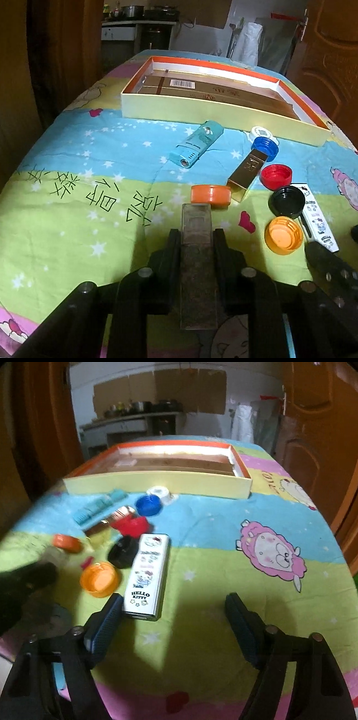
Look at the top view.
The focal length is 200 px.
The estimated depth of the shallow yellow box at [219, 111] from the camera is 219 millimetres.
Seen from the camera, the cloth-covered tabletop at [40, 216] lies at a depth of 125 millimetres.
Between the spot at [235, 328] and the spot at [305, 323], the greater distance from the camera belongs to the spot at [235, 328].
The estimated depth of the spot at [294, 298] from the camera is 57 millimetres.
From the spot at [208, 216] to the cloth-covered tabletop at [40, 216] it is 128 millimetres.
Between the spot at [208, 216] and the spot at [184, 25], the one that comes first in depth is the spot at [208, 216].
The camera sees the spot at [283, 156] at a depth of 210 millimetres.
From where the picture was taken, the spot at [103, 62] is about 1636 millimetres away.
